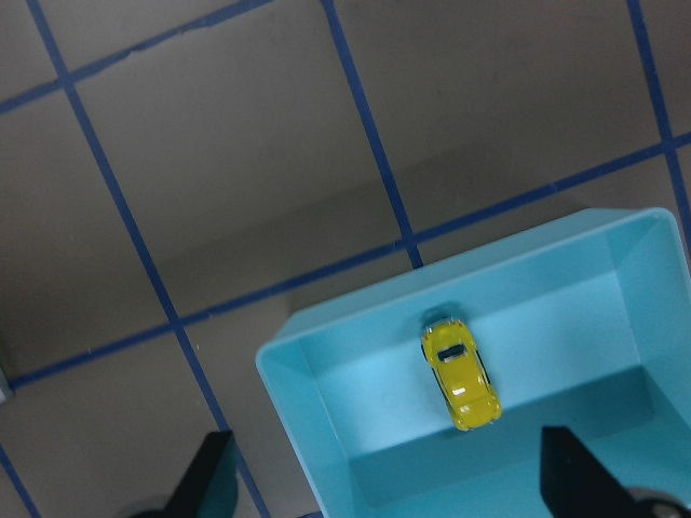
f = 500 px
> what is distance of pixel (x=217, y=114) to the camera
I need it in mm. Roughly is fine.
450 mm.
> How far is pixel (x=637, y=318) from where the picture was taken in mm? Roughly is fine.
Depth: 450 mm.
> Of pixel (x=640, y=311) and pixel (x=81, y=403), which has the smaller depth?
Closer: pixel (x=640, y=311)
> Pixel (x=266, y=302) — depth in mm? Roughly is fine.
Its depth is about 483 mm.
> Measure the straight-line distance from pixel (x=637, y=318) to pixel (x=81, y=403). I need it in mm. Roughly is fine.
Looks like 545 mm.
> Need depth of pixel (x=8, y=338) from the camera. I need it in mm. Roughly is fine.
Somewhere near 503 mm.
> How far into the scene is pixel (x=8, y=62), counting from the camera in mm? Roughly is fine.
It's roughly 449 mm from the lens.
